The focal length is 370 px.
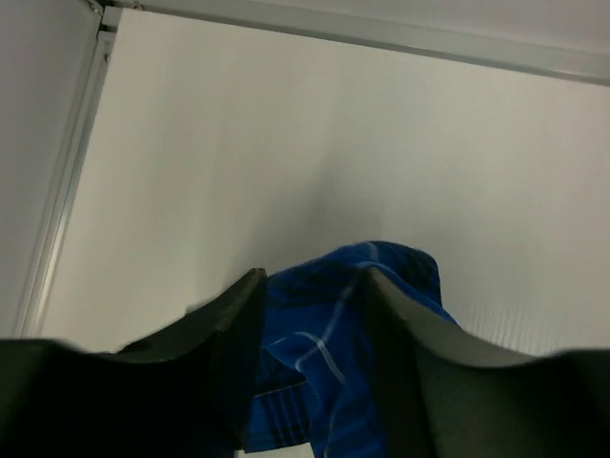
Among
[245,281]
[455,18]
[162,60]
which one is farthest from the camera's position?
[162,60]

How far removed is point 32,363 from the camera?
3.4 cm

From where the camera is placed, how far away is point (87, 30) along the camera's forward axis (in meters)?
0.446

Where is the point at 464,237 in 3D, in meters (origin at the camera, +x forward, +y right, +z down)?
(0.340, 0.142, 0.007)

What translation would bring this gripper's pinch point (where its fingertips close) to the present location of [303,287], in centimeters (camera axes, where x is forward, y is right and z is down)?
(9.8, -0.5, 1.9)

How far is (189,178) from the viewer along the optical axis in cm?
38.9

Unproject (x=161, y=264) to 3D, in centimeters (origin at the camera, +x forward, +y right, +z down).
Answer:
(38.8, -15.5, 3.7)

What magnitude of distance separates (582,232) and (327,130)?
248 millimetres

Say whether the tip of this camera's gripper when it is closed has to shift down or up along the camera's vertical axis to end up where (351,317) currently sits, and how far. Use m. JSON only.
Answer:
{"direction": "down", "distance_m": 0.034}

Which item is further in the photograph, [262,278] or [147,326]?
[147,326]

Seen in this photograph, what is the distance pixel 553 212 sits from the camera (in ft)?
1.079

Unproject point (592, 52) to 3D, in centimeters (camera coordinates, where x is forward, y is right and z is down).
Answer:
(33.3, 25.6, -16.0)

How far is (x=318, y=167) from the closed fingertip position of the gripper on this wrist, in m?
0.232

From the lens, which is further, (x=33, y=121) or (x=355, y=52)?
(x=33, y=121)

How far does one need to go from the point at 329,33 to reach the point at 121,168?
0.862ft

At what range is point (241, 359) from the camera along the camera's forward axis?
0.102 meters

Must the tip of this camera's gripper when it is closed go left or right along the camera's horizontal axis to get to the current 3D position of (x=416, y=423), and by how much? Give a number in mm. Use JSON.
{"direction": "right", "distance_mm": 20}

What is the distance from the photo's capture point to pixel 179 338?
80 millimetres

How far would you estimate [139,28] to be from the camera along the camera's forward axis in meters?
0.411

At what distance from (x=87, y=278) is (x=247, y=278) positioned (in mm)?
350

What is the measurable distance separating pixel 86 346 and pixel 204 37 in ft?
1.169

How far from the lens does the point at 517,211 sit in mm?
334

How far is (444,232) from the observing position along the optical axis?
0.343 m

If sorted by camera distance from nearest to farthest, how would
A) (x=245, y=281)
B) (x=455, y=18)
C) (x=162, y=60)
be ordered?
1. (x=245, y=281)
2. (x=455, y=18)
3. (x=162, y=60)

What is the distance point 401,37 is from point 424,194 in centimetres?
15.7

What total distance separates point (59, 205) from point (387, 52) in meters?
0.394
